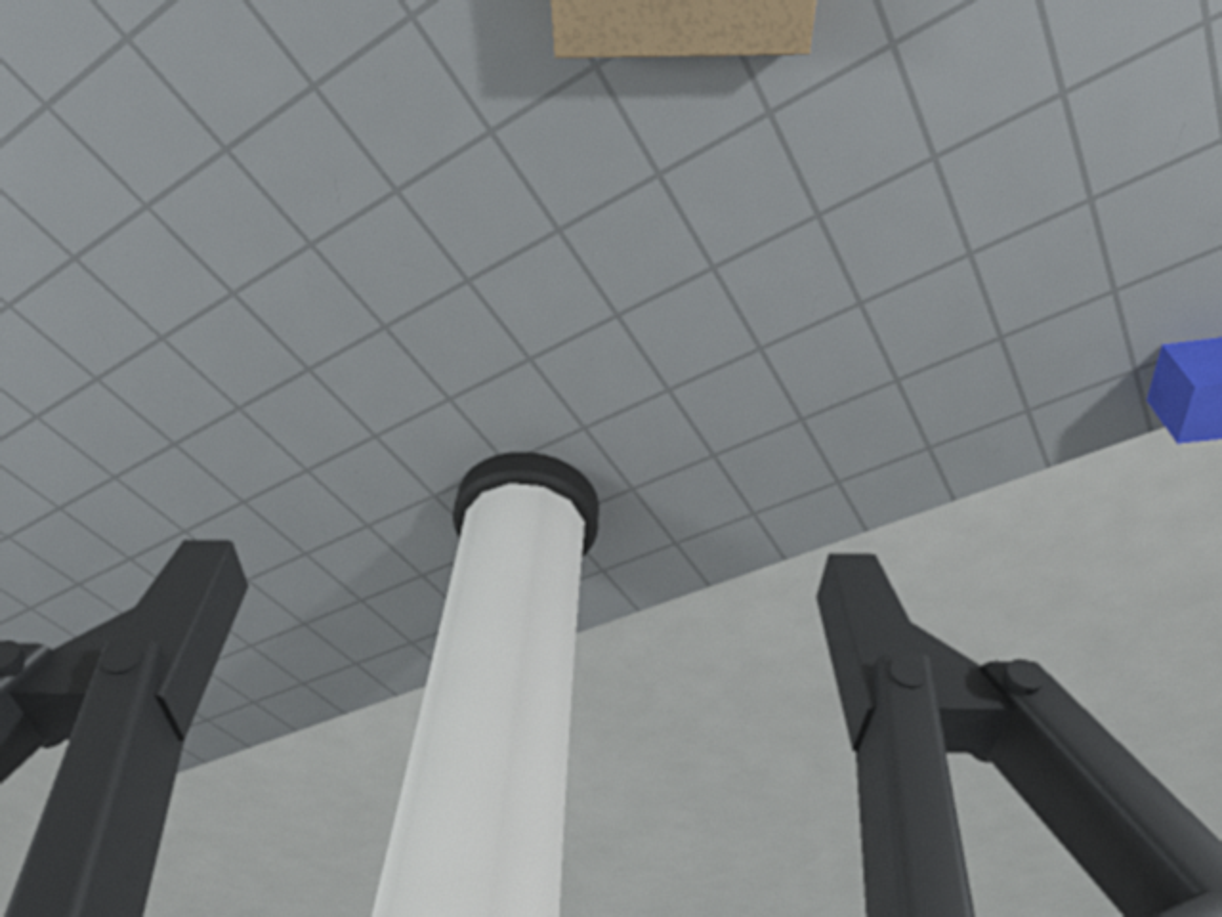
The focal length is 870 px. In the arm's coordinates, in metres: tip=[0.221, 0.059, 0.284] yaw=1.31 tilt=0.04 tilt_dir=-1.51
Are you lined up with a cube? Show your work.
Cube: pixel (1188, 390)
Going straight down, the gripper lands at: (607, 31)
Gap right in the image ≈ 0.294 m
Gap up in the image ≈ -0.149 m
Image right, in the arm's axes = (cos(yaw), sin(yaw)) = (cos(1.31), sin(1.31)) = (0.258, 0.966)
Image up, in the arm's axes = (-sin(yaw), cos(yaw)) = (-0.966, 0.258)
Move = gap right * image right + gap up * image up = 0.294 * (0.258, 0.966) + (-0.149) * (-0.966, 0.258) = (0.220, 0.246) m
Goal = tip + move = (0.221, 0.059) + (0.220, 0.246) = (0.441, 0.305) m
Length of the move = sqrt(0.220^2 + 0.246^2) = 0.330 m
Lined up (within 0.02 m)? 0.330 >= 0.02, so no
